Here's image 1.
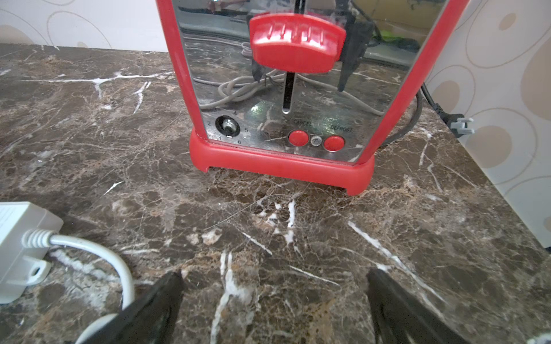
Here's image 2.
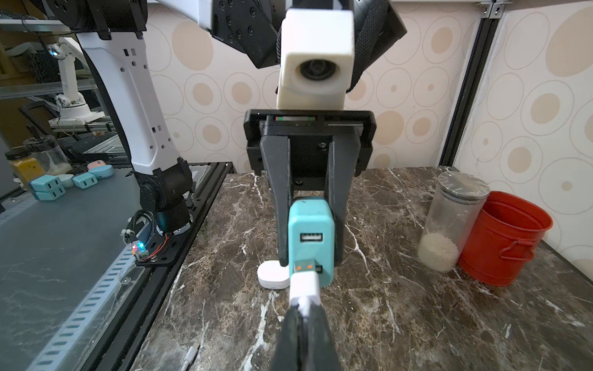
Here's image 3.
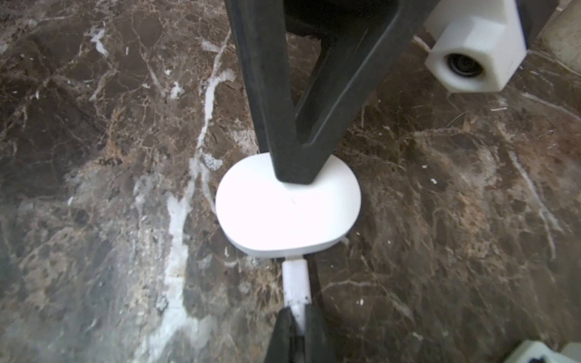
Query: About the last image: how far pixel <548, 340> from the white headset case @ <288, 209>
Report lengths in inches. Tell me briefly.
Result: ~5.0 inches
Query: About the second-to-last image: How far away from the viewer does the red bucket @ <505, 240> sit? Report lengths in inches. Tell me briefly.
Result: The depth is 13.0 inches.
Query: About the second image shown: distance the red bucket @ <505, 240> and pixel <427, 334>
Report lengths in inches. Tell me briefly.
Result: Straight line: 6.9 inches.
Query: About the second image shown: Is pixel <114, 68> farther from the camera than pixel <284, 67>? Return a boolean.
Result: True
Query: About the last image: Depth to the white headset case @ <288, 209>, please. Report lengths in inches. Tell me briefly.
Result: 3.7 inches from the camera.
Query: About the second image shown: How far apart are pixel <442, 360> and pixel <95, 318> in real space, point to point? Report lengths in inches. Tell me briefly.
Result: Looks like 19.5 inches.
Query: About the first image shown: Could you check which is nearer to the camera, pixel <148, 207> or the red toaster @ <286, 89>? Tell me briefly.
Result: Pretty sure it's the red toaster @ <286, 89>.
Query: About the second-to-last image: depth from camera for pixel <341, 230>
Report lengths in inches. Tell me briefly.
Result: I'd estimate 5.8 inches.
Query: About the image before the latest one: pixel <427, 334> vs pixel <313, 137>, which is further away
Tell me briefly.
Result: It's pixel <427, 334>.
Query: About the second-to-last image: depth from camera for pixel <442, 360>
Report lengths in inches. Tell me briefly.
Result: Looks like 11.3 inches.
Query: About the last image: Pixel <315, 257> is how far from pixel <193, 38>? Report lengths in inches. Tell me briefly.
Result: Around 6.3 inches, point to point.
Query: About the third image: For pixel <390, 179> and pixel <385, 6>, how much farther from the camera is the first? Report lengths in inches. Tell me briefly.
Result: The gap is 2.2 inches.
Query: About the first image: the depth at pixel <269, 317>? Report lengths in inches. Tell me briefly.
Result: 5.3 inches from the camera.
